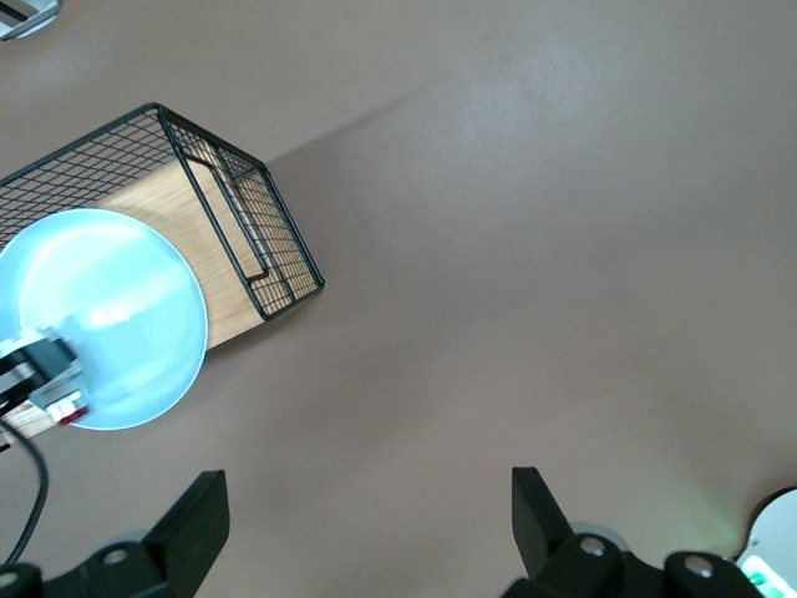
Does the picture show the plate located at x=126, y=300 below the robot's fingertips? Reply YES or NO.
NO
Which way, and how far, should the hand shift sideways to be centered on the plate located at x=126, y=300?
218 millimeters left
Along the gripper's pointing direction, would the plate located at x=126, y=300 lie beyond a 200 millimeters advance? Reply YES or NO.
YES
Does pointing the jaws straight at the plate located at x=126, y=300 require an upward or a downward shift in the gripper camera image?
Up
